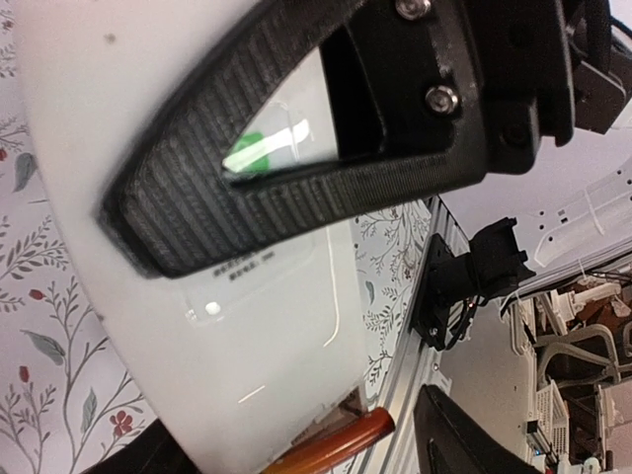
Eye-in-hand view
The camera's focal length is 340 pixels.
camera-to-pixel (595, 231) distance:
28 cm
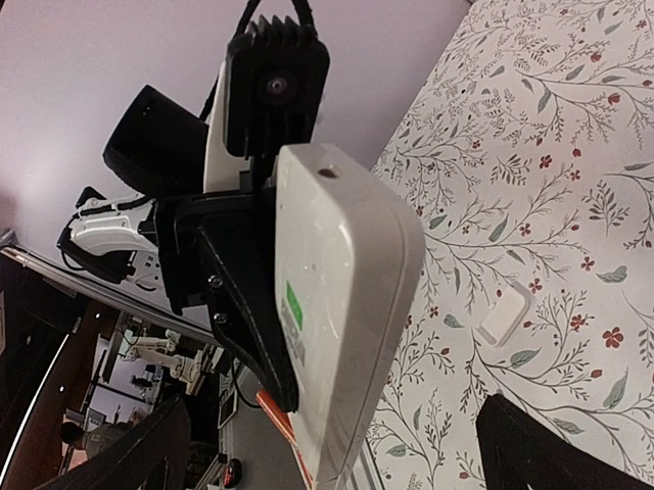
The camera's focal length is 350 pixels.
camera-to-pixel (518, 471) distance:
7 cm
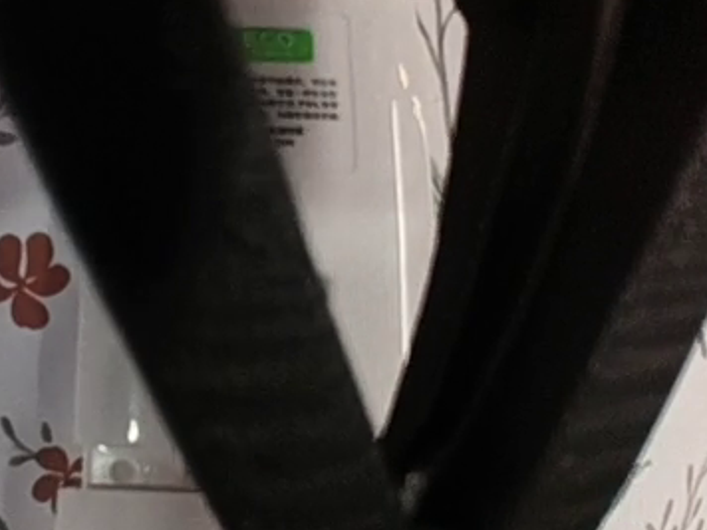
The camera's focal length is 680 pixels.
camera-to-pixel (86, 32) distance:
2 cm
